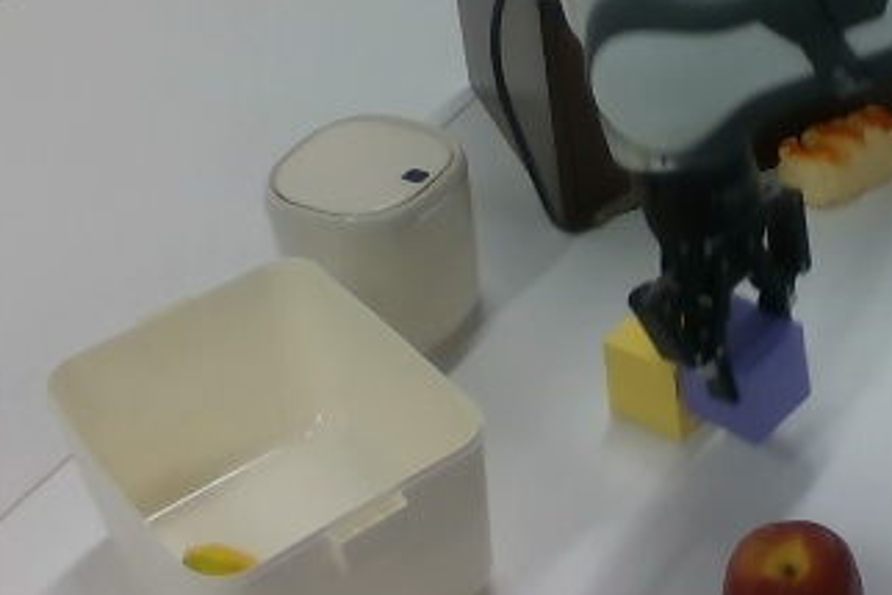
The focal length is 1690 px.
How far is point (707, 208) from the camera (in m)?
0.974
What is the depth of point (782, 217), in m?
1.055
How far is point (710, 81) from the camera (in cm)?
78.8
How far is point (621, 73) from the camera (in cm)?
80.6
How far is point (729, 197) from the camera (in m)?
0.977
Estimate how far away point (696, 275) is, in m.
1.004
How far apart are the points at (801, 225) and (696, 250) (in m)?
0.093
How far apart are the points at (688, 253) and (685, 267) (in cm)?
0.8
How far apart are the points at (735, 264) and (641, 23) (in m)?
0.269
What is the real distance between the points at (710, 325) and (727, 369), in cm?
3.5
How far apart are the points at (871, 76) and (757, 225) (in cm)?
29.2
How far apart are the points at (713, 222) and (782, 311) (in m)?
0.117
